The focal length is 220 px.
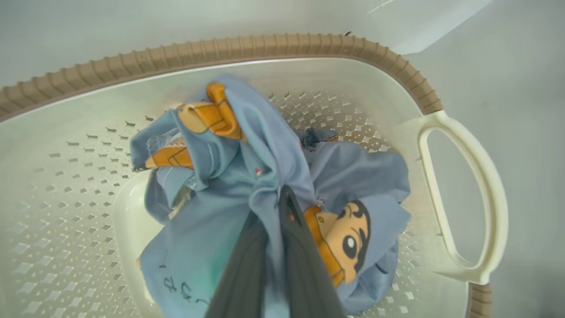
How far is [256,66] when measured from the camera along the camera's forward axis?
0.394 feet

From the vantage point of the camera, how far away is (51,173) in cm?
11.8

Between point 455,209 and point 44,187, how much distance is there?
413 mm

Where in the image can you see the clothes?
(358, 176)

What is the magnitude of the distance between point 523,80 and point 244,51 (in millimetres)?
511

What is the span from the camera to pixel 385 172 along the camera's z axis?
0.152m

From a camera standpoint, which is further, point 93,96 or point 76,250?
point 76,250

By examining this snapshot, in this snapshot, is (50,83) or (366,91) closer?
(50,83)

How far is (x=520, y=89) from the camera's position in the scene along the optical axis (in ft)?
1.157

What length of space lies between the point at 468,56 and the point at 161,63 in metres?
0.437

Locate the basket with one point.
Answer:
(463, 198)

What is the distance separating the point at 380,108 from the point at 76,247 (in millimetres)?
238

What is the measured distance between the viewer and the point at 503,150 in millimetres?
323

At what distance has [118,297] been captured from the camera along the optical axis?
0.584ft

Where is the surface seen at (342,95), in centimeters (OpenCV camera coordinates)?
(4.3, -4.2, 15.4)

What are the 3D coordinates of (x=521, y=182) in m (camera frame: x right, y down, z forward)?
(0.375, 0.041, 0.324)

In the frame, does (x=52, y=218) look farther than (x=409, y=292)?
No

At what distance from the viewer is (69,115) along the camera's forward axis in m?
0.100

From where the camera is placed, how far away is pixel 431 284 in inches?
6.03
